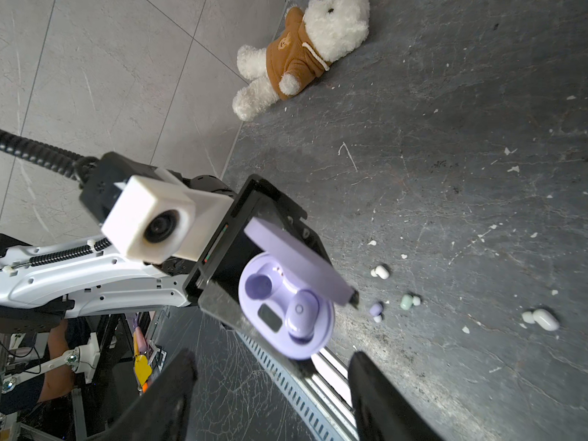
Find the depth of the spot at [152, 232]. Report lengths in millimetres. Digits only.
=> 114
Which lies at a shorter distance from the camera: the spot at [257, 314] or the spot at [425, 365]?
=> spot at [257, 314]
Determine the distance from the spot at [464, 366] to the spot at [152, 232]. Report lengths in millimetres. Digits only.
=> 400
What's the depth of the spot at [548, 40] in this frame, in millimetres? Digits only.
=> 348
What's the camera depth reading for the spot at [464, 366], in millimetres? Digits only.
=> 337
What's the camera depth reading for the spot at [556, 28], in millimetres? Digits only.
=> 346
the depth at the spot at [55, 308], in millimetres? Digits only.
=> 320
